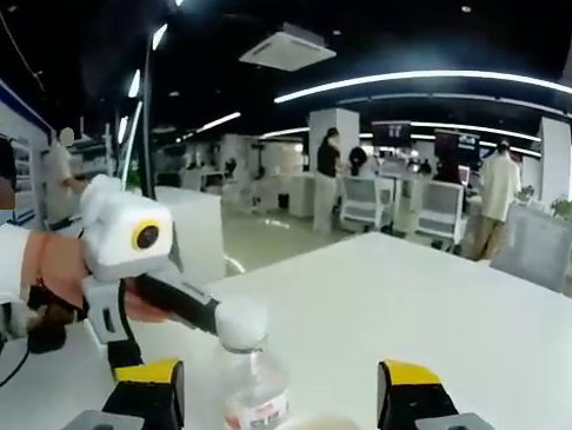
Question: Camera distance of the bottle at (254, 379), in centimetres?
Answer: 14.8 centimeters

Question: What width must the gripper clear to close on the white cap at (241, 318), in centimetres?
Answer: 3.0 centimeters

